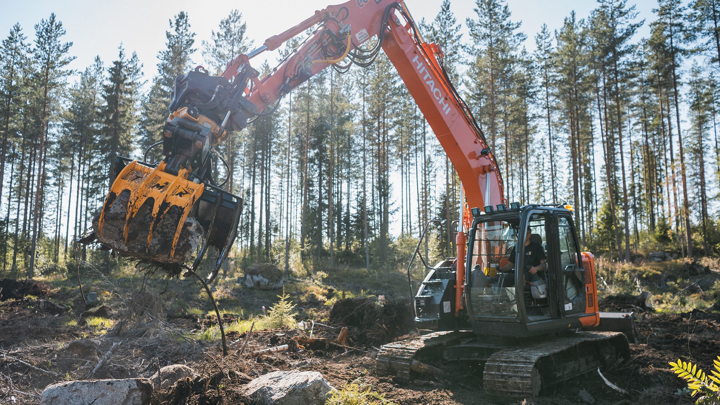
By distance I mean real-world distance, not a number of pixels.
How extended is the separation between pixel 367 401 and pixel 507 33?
22447 mm

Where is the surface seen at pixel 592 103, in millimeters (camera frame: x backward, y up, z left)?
(-27203, 5854, -13711)

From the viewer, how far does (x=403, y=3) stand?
7203 mm

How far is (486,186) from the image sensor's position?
6922mm

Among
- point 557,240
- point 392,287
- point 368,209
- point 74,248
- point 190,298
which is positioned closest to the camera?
point 74,248

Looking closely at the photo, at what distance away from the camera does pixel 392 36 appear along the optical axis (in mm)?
7102

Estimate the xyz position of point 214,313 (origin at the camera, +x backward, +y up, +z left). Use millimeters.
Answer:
(-13328, -3215, 4213)

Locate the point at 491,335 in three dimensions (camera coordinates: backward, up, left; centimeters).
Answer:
(-588, -170, -167)

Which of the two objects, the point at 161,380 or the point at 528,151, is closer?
the point at 161,380

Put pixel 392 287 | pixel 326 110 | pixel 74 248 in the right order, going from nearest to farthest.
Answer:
pixel 74 248 < pixel 392 287 < pixel 326 110

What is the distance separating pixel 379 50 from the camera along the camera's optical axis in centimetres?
679

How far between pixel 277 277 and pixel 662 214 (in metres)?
28.5

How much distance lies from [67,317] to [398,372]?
368 inches

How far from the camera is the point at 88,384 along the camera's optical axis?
3918 mm

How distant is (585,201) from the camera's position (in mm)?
38344

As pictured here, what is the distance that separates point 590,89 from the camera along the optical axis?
987 inches

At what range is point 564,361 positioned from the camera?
5621mm

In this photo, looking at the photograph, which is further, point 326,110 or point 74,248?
point 326,110

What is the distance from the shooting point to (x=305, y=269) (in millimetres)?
24641

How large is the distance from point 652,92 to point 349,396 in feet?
98.3

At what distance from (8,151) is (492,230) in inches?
1330

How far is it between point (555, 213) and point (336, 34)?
379cm

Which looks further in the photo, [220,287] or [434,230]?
[434,230]
